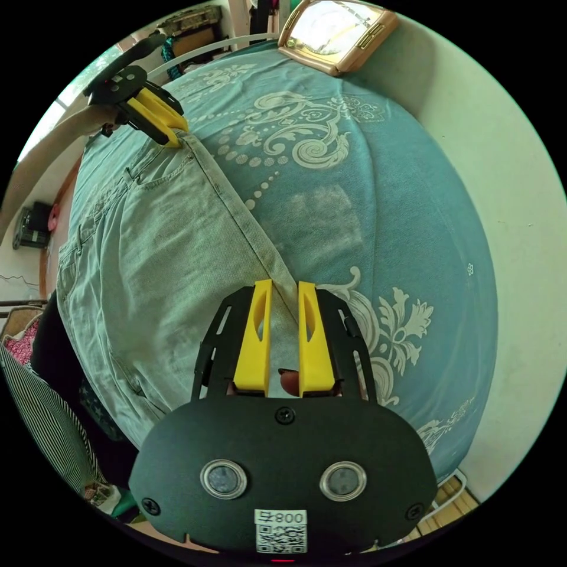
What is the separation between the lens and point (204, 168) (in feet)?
0.631

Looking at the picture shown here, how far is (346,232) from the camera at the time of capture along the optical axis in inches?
8.37

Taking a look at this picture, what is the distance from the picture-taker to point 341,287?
0.704 ft

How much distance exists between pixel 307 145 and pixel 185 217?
0.224 metres

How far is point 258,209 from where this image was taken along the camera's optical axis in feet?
0.702

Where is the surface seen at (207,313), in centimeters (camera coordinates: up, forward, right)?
(-3.4, 20.6, -10.7)

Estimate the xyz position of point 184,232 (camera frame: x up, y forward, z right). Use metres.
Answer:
(0.079, 0.199, -0.144)

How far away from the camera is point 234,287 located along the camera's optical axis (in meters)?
0.202

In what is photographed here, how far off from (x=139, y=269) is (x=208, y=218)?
0.139 metres

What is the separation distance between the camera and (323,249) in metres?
0.214

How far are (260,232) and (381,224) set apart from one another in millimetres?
178

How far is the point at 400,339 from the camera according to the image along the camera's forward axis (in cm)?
21.4

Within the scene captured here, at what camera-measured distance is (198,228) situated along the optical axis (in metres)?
0.201

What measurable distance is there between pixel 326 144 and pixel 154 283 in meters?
0.357

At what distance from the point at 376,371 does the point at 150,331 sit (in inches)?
14.55

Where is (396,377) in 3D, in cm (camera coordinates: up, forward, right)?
(-15.0, 21.6, 18.6)

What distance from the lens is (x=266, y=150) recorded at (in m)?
0.212

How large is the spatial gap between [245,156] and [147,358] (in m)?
0.382
